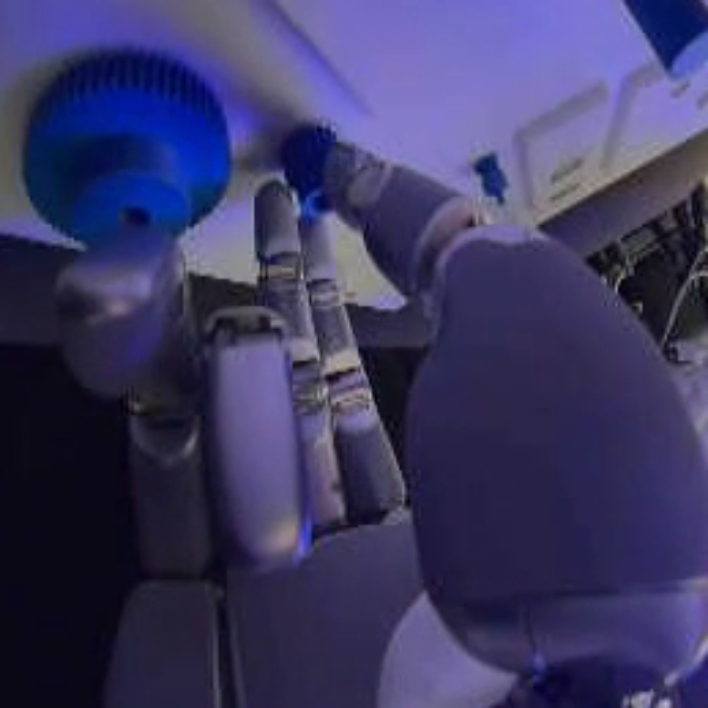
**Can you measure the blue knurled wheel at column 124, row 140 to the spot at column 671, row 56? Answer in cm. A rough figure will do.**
13 cm.

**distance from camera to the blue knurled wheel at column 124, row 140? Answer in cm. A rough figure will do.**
8 cm.

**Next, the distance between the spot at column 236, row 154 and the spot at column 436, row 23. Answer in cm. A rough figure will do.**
7 cm.

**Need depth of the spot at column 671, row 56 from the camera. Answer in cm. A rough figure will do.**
5 cm.

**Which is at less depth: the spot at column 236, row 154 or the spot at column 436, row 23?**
The spot at column 436, row 23.

